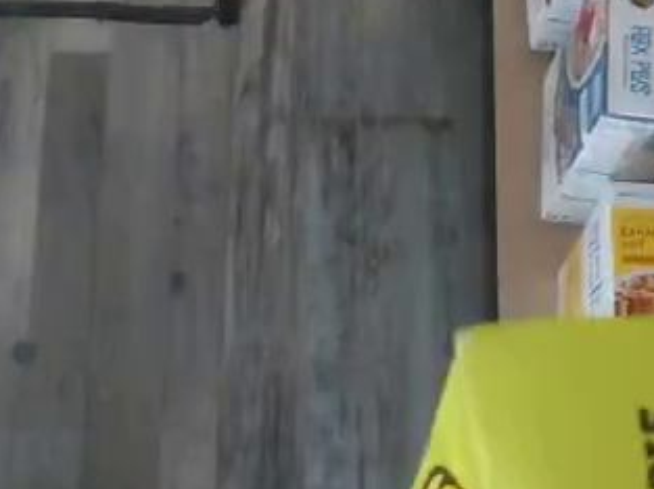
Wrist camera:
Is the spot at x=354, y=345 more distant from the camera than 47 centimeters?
yes
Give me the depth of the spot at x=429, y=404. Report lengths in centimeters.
105.3 centimeters
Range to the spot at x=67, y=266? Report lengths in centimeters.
110.0 centimeters
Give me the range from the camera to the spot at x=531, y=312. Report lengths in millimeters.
1010 millimeters
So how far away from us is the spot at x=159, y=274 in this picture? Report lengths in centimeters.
109.6 centimeters
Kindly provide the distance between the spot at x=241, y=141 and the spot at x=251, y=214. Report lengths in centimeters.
7.2 centimeters
